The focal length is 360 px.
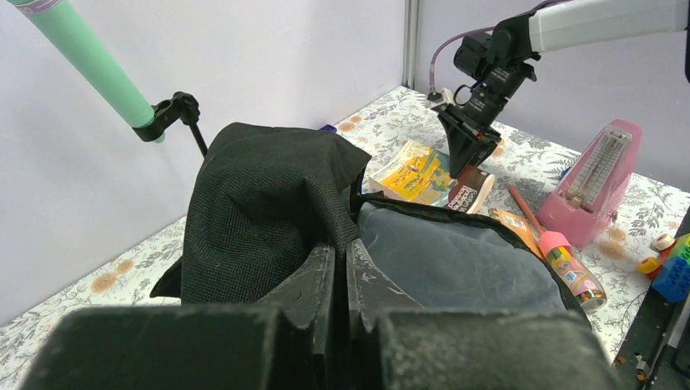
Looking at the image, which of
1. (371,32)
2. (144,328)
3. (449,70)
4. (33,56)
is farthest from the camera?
(449,70)

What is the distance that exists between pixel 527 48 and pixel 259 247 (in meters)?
0.47

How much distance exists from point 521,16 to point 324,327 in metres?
0.51

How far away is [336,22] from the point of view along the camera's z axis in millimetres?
768

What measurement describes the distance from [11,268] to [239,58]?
49.1 centimetres

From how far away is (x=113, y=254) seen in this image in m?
0.65

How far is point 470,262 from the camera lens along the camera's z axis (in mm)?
314

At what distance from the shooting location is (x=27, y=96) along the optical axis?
462 mm

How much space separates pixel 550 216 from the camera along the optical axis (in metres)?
0.62

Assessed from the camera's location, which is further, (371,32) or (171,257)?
(371,32)

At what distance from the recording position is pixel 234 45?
24.78 inches

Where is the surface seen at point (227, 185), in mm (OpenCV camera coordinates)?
(-46, -4, 141)

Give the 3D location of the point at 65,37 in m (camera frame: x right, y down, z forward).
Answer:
(-0.245, -0.139, 0.315)

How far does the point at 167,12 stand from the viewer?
0.53 meters

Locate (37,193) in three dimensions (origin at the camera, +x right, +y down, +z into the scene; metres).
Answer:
(-0.449, -0.002, 0.522)

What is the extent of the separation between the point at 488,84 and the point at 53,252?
29.03 inches

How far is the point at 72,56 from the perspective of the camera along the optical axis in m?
0.33

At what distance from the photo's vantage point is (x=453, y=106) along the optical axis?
0.62 metres

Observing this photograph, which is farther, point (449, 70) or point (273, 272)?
point (449, 70)

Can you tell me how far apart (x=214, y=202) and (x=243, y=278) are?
0.03 meters

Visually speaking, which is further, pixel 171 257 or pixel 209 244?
pixel 171 257

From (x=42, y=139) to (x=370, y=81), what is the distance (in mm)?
698

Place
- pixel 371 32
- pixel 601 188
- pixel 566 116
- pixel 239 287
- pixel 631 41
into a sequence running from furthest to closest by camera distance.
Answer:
pixel 371 32 > pixel 566 116 > pixel 631 41 > pixel 601 188 > pixel 239 287
